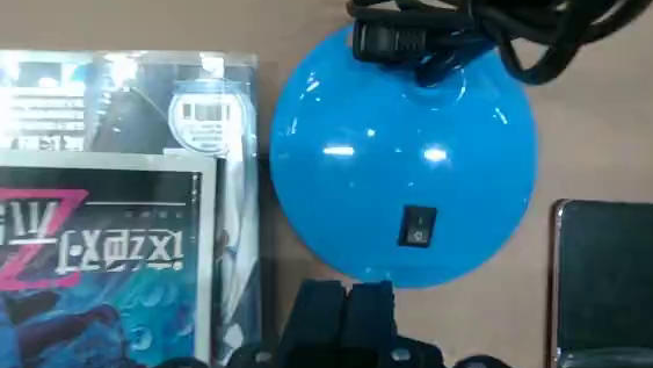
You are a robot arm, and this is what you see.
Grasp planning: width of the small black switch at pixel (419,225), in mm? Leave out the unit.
14
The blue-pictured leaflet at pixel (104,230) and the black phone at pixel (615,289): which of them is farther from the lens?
black phone
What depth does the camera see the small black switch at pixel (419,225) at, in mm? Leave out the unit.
199
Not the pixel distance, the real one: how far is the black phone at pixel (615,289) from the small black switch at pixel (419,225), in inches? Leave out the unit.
5.1
